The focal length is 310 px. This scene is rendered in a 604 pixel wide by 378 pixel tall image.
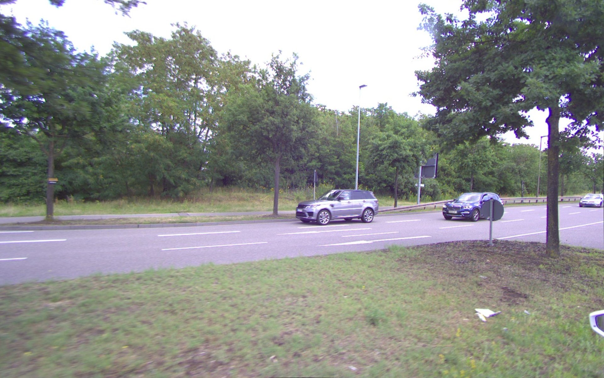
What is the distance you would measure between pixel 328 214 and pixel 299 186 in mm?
18323

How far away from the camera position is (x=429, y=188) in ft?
114

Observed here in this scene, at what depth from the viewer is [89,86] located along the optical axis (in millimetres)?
3554

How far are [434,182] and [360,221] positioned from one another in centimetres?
2335

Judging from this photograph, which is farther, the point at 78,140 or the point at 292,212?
the point at 292,212

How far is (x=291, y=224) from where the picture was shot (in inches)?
591

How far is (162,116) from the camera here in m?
21.0

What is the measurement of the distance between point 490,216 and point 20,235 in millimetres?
15416

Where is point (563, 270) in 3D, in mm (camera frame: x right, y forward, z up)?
(5031, 6012, -1465)

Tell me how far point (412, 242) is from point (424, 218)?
9.58 metres

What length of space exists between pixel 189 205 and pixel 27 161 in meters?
12.2

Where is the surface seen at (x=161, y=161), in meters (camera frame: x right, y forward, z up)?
(-10.03, 21.81, 2.03)

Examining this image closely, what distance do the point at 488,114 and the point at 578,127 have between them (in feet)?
16.0

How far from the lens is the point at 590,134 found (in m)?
7.06

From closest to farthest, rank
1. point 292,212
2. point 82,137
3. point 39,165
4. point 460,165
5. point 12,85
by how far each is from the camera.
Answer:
point 12,85 → point 82,137 → point 292,212 → point 39,165 → point 460,165

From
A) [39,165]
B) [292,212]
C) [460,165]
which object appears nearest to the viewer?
[292,212]

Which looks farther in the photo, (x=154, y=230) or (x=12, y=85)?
(x=154, y=230)

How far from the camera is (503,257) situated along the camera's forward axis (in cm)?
698

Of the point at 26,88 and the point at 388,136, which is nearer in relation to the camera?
the point at 26,88

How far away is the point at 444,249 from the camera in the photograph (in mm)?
7891

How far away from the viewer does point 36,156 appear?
21194 millimetres

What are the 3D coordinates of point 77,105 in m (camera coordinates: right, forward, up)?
(-2.77, 3.79, 1.01)

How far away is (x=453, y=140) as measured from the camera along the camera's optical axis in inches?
260
